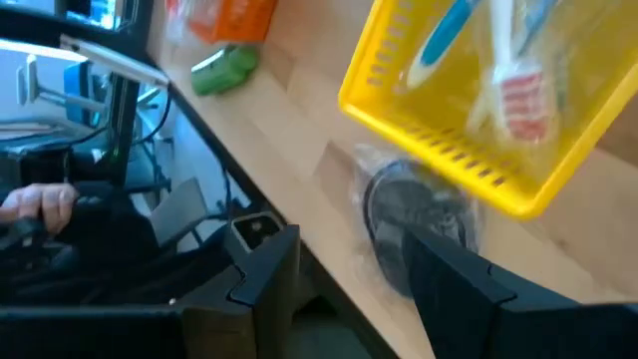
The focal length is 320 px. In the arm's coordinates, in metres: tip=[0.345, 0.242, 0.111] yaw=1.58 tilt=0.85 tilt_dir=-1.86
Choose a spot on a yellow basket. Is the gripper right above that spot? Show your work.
Yellow basket: pixel (420, 116)
Spot straight below the gripper: (488, 194)
Offset right in the image ~ -0.035 m
Offset up in the image ~ 0.045 m
Image right, in the arm's axes = (cos(yaw), sin(yaw)) = (cos(1.58), sin(1.58)) = (-0.009, 1.000)
Image up, in the arm's axes = (-sin(yaw), cos(yaw)) = (-1.000, -0.009)
Move = offset right * image right + offset up * image up = -0.035 * (-0.009, 1.000) + 0.045 * (-1.000, -0.009) = (-0.045, -0.035) m
Goal = tip + move = (0.345, 0.242) + (-0.045, -0.035) = (0.300, 0.207) m
Distance to move = sqrt((-0.045)**2 + (-0.035)**2) = 0.057 m
Lined up (within 0.02 m)? 0.057 >= 0.02, so no
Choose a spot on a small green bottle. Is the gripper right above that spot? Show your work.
Small green bottle: pixel (222, 71)
Spot straight below the gripper: (488, 194)
Offset right in the image ~ -0.250 m
Offset up in the image ~ 0.098 m
Image right, in the arm's axes = (cos(yaw), sin(yaw)) = (cos(1.58), sin(1.58)) = (-0.009, 1.000)
Image up, in the arm's axes = (-sin(yaw), cos(yaw)) = (-1.000, -0.009)
Move = offset right * image right + offset up * image up = -0.250 * (-0.009, 1.000) + 0.098 * (-1.000, -0.009) = (-0.096, -0.251) m
Goal = tip + move = (0.345, 0.242) + (-0.096, -0.251) = (0.249, -0.009) m
Distance to move = sqrt((-0.096)**2 + (-0.251)**2) = 0.269 m
Lined up (within 0.02 m)? 0.269 >= 0.02, so no
